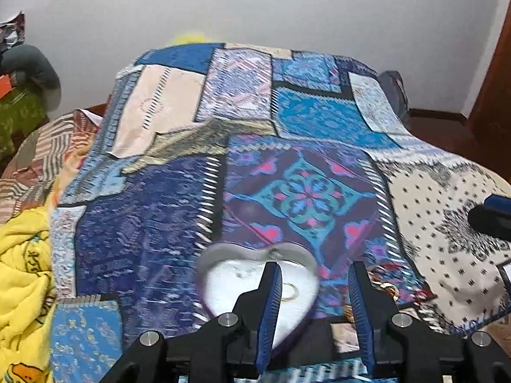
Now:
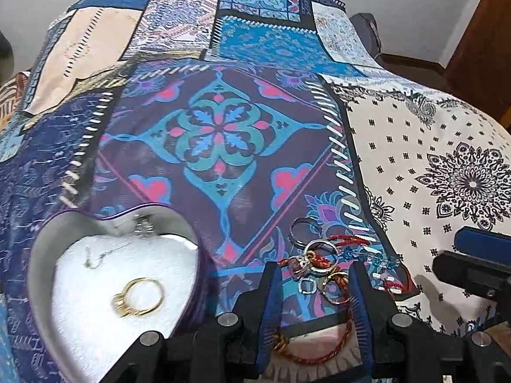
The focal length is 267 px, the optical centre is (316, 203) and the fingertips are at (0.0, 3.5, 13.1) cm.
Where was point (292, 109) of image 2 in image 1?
[353, 183]
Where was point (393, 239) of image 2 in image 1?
[419, 267]
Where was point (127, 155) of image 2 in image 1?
[245, 209]
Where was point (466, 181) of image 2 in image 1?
[470, 228]
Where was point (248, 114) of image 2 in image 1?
[326, 186]
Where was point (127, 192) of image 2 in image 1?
[251, 233]
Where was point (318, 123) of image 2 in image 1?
[370, 192]
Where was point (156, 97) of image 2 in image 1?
[259, 169]
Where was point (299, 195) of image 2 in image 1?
[361, 240]
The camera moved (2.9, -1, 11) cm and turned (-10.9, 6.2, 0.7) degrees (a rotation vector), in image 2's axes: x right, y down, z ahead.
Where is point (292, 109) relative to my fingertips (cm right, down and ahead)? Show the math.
Same point in image 1: (353, 183)
Lens distortion: small
Without the rotation = (353, 183) rotated by (10.9, -6.2, -0.7) degrees = (324, 131)
Disparity in x = 324 - 292 = 32 px
Pixels from centre = 324 - 316 = 8 px
Depth = (focal length · move right - pixels from centre · move ahead) / disparity = (267 · 2.9 - 8 · 11) / 32 = (774.3 - 88) / 32 = 686.3 / 32 = 21.4 cm
Right of the camera ≈ -2.0 cm
Down from the camera ≈ -7.9 cm
Offset = (right, down, depth) - fingertips = (-2.0, -7.9, 21.4) - (0.0, 3.5, 13.1) = (-2.0, -11.4, 8.3) cm
Would the fingertips close on that exact spot? no
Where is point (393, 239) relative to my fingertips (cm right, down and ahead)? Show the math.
Same point in image 1: (419, 267)
Lens distortion: too large to triangulate
Depth by eye ≈ 18.5 cm
Right of the camera ≈ 5.6 cm
Down from the camera ≈ 2.6 cm
Offset = (right, down, depth) - fingertips = (5.6, 2.6, 18.5) - (0.0, 3.5, 13.1) = (5.6, -0.9, 5.4) cm
Would the fingertips close on that exact spot? no
